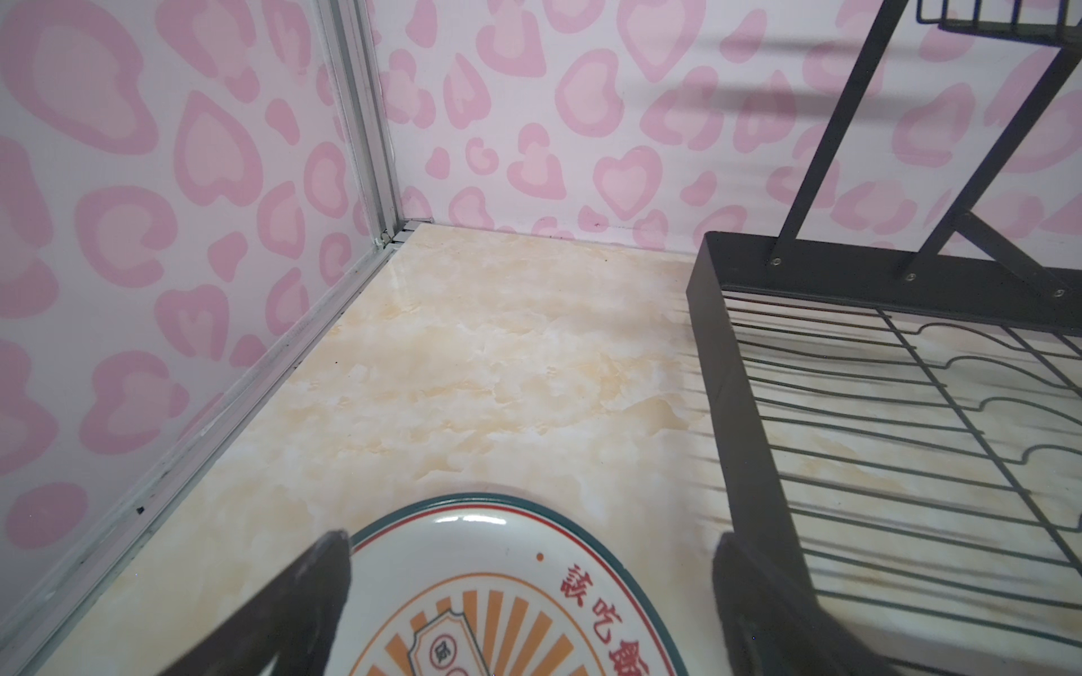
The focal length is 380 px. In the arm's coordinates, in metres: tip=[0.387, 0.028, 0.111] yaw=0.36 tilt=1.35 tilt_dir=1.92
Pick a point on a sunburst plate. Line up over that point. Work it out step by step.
Sunburst plate: pixel (497, 586)
Going straight down, the gripper lands at: (518, 662)
Offset right in the picture ~ -0.010 m
Offset up in the picture ~ 0.026 m
Picture right, in the arm's axes = (cos(yaw), sin(yaw)) = (cos(0.36), sin(0.36)) = (0.936, 0.352)
Picture up, in the arm's axes = (-sin(yaw), cos(yaw)) = (-0.352, 0.936)
Move = offset right * picture right + offset up * picture up = -0.010 * (0.936, 0.352) + 0.026 * (-0.352, 0.936) = (-0.019, 0.021) m
New position = tip + move = (0.387, 0.028) + (-0.019, 0.021) = (0.368, 0.049) m
Distance to move = sqrt((-0.019)**2 + 0.021**2) = 0.028 m
Lined up already (within 0.02 m)? 0.028 >= 0.02, so no
